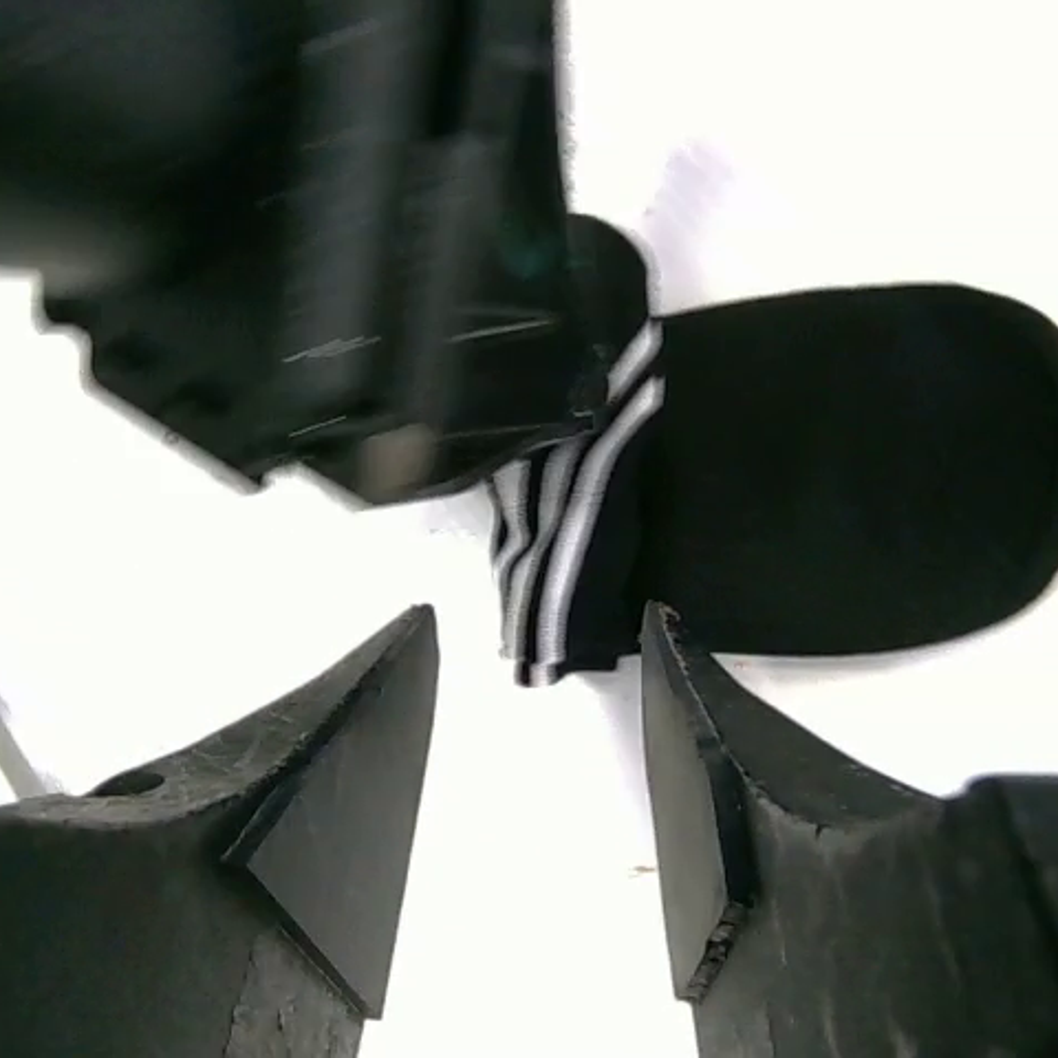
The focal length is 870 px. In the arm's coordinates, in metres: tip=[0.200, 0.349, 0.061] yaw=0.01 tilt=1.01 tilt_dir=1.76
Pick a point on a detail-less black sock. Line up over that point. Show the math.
Detail-less black sock: at (825, 472)
Spot straight below the gripper: (584, 630)
Offset right in the image ≈ 0.049 m
Offset up in the image ≈ 0.034 m
Image right, in the arm's axes = (cos(yaw), sin(yaw)) = (cos(0.01), sin(0.01)) = (1.000, 0.010)
Image up, in the arm's axes = (-sin(yaw), cos(yaw)) = (-0.010, 1.000)
Move = offset right × image right + offset up × image up = 0.049 × (1.000, 0.010) + 0.034 × (-0.010, 1.000) = (0.049, 0.034) m
New position = tip + move = (0.200, 0.349) + (0.049, 0.034) = (0.249, 0.383) m
Distance to move = √(0.049² + 0.034²) = 0.060 m
Already lined up (within 0.02 m)? 0.060 ≥ 0.02, so no
